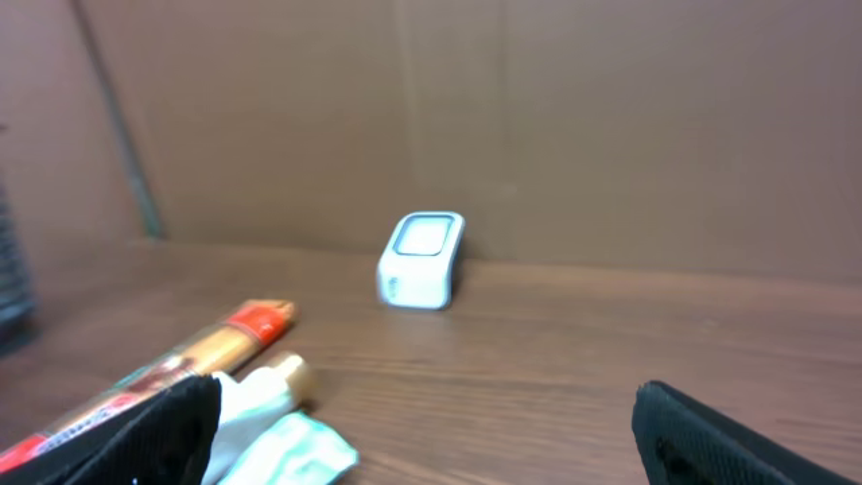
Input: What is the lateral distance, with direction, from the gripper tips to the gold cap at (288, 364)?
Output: Measured sideways from the fingers, the position of the gold cap at (288, 364) is 0.13 metres to the left.
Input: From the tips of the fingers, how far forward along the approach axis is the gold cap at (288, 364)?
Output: In the pointing direction, the distance still to close between the jaws and the gold cap at (288, 364) is 0.24 metres.
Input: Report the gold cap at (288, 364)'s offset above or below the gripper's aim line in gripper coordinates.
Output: In the end effector's frame, the vertical correction needed to align with the gold cap at (288, 364) is 0.19 metres down.
